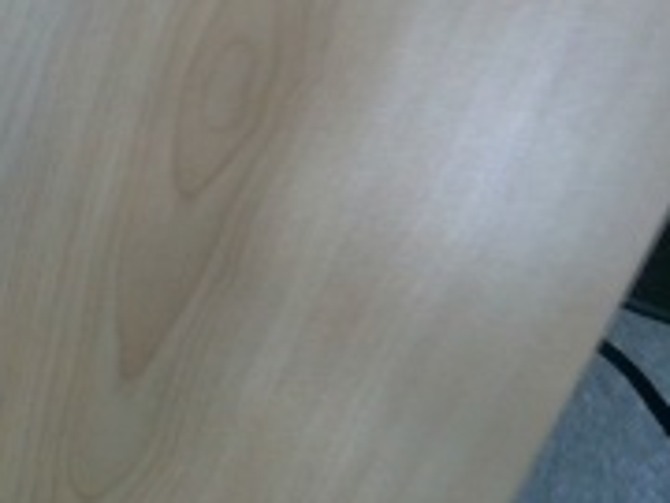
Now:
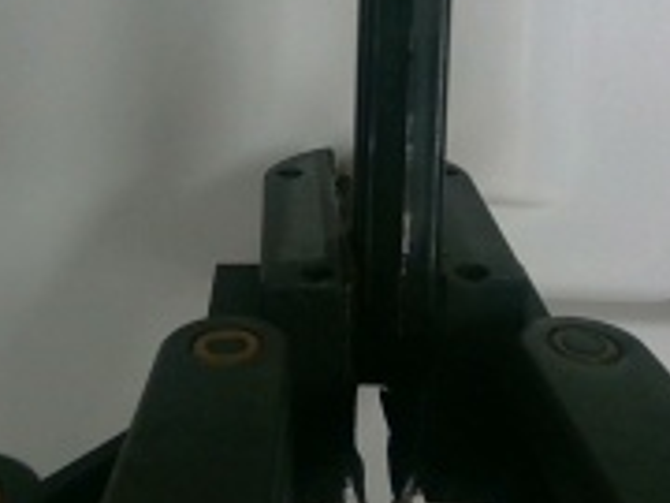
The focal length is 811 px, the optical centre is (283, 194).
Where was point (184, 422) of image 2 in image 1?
on the gripper
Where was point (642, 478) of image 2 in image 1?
on the gripper
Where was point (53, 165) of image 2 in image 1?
out of view
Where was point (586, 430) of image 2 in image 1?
on the gripper
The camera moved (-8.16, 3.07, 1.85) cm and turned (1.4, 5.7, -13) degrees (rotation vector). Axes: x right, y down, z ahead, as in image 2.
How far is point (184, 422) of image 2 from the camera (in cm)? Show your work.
In image 1: it moves with the camera, so can't triangulate
Depth by eye ≈ 6.6 cm
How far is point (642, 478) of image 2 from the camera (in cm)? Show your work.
In image 1: it moves with the camera, so can't triangulate
Depth by eye ≈ 5.9 cm
